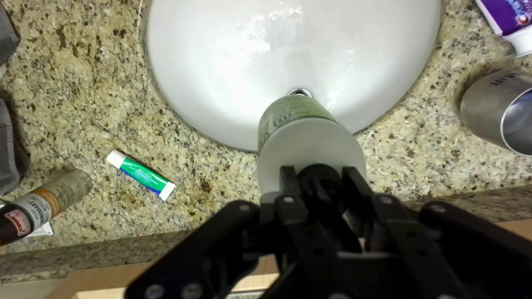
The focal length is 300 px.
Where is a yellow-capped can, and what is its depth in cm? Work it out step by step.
Pixel: (52, 201)
Endpoints: (33, 190), (49, 220)
Size in pixels = √((49 - 33)² + (220 - 190)²) = 34 px
True size ≈ 5.0 cm
Distance from the camera = focal length · true size / size in pixels = 300 · 5.0 / 34 = 44.1 cm
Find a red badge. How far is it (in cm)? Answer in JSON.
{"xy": [18, 222], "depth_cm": 42.1}
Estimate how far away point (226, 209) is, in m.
0.12
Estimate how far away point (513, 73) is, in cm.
34.6
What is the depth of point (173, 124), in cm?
49.0
